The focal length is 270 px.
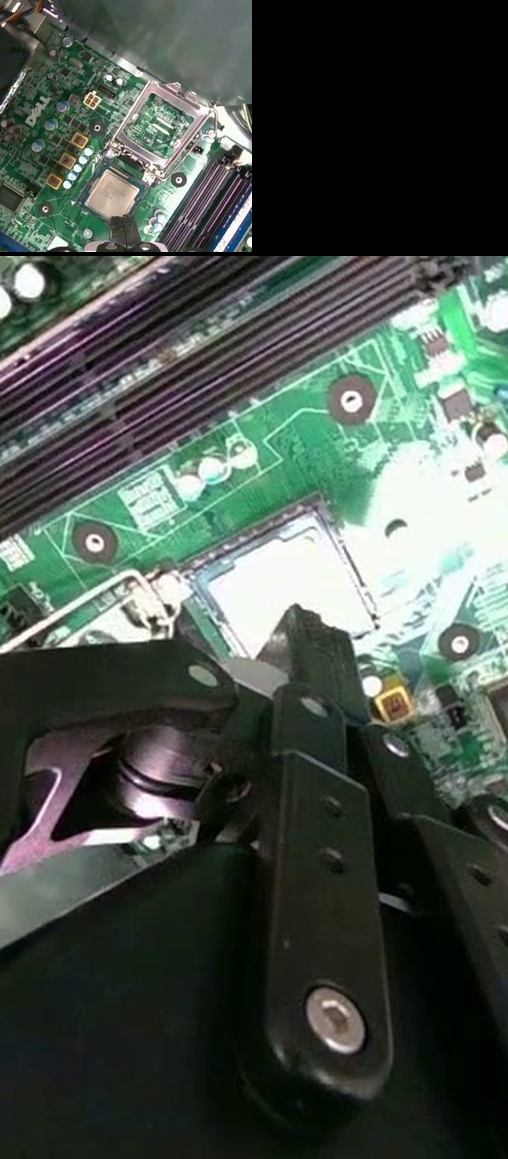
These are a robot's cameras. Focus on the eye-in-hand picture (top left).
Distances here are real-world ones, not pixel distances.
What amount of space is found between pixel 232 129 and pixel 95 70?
12.1cm

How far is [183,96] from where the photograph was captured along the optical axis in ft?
0.62

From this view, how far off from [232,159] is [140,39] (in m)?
0.11

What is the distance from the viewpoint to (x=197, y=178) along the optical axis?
21.9 cm

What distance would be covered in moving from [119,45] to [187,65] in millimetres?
61

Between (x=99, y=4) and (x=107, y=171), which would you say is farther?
(x=107, y=171)

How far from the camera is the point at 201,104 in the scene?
211 millimetres

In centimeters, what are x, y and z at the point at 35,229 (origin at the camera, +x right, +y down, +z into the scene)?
(-7.1, 8.1, 21.1)

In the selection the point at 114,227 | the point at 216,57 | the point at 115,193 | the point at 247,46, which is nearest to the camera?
the point at 247,46

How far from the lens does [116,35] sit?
174 millimetres

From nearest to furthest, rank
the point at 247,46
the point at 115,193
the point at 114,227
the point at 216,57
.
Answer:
the point at 247,46 → the point at 216,57 → the point at 114,227 → the point at 115,193

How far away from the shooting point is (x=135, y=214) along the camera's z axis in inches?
8.51

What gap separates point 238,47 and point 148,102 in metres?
0.12

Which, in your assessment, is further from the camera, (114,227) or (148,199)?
(148,199)

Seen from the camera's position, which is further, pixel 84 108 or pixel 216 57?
pixel 84 108

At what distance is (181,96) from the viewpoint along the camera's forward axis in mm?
190

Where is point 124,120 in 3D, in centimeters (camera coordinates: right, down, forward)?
(-0.1, -0.4, 19.8)

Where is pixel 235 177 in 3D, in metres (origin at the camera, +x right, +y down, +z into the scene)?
(0.083, 0.039, 0.215)

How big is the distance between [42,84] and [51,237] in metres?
0.12

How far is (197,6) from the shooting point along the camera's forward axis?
91 mm

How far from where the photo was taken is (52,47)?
0.21 metres

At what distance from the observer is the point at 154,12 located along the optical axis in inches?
4.49
